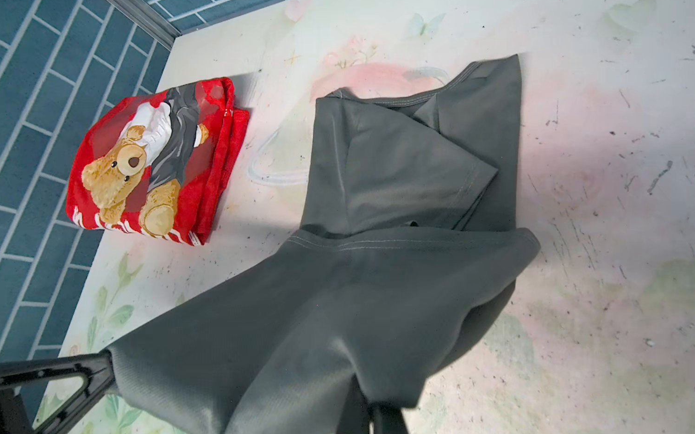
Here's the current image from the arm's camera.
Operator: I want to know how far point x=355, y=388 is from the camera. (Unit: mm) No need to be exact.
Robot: 86 millimeters or so.
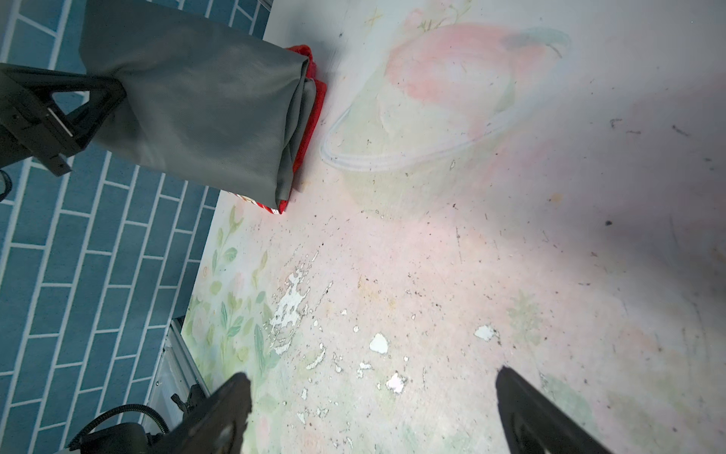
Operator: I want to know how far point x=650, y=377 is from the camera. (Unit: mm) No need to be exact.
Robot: 142 millimeters or so.
